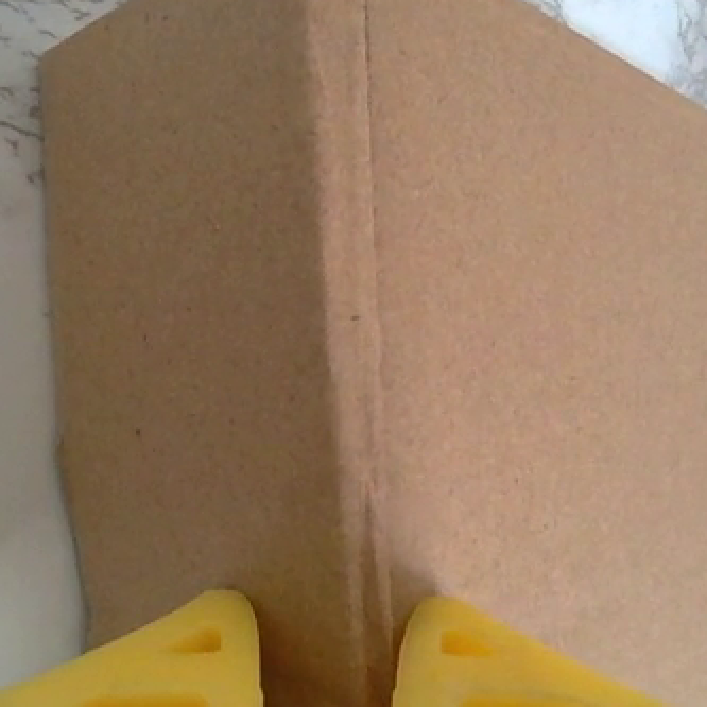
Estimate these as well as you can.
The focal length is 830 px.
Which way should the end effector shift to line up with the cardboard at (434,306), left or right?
Right
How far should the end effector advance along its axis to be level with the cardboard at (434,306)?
Approx. 20 millimeters
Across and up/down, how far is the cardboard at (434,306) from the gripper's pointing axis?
12 millimeters right and 34 millimeters up
